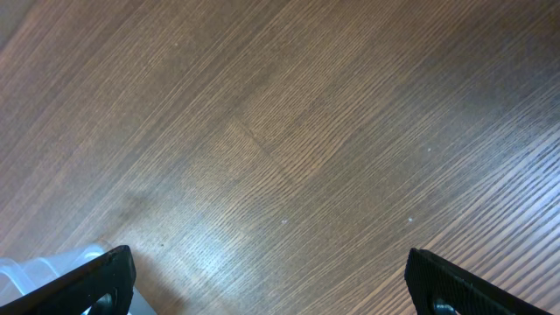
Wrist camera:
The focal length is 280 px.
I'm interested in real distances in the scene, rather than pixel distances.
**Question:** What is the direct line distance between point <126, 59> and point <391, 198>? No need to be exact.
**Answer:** ~32 centimeters

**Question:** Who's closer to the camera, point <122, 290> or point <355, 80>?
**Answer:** Point <122, 290>

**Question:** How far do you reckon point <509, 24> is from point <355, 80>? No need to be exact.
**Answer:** ~14 centimeters

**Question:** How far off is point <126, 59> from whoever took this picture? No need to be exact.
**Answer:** ~32 centimeters

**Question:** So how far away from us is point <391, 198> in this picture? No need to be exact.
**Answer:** ~27 centimeters

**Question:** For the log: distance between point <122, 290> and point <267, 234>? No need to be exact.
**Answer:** ~21 centimeters

